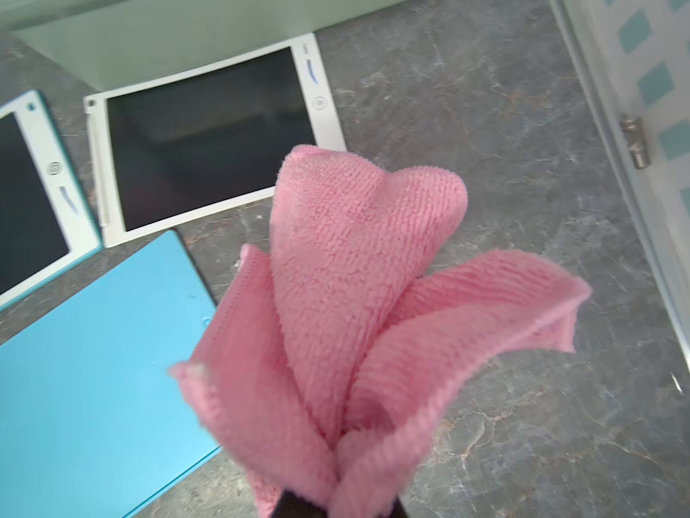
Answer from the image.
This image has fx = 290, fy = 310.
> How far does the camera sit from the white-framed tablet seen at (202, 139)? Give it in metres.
0.298
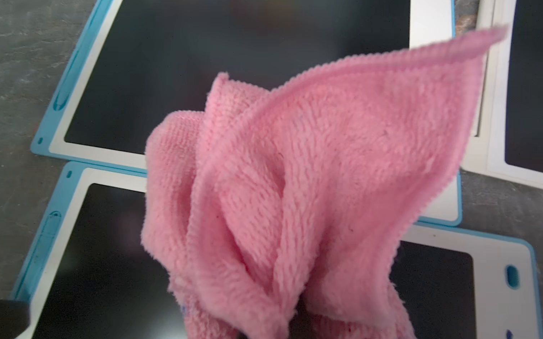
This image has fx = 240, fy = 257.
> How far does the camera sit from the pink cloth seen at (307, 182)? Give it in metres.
0.075
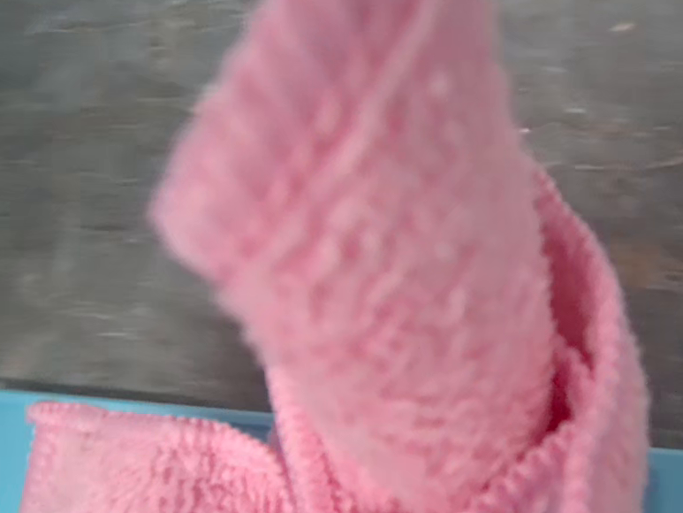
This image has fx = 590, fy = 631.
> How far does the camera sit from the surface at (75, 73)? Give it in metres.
0.230
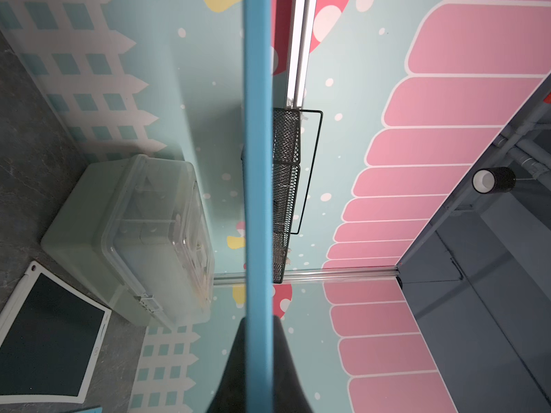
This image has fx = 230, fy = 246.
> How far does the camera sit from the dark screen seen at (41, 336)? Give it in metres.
0.332
